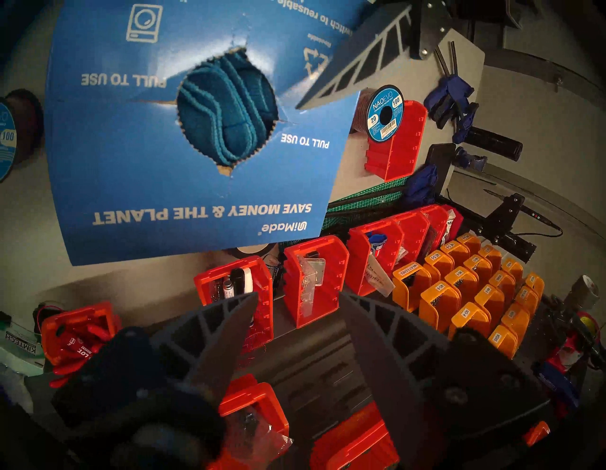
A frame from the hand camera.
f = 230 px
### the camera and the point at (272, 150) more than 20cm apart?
No.

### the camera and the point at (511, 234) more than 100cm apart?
No.

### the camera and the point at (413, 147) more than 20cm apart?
Yes.

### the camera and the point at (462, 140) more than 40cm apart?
Yes.

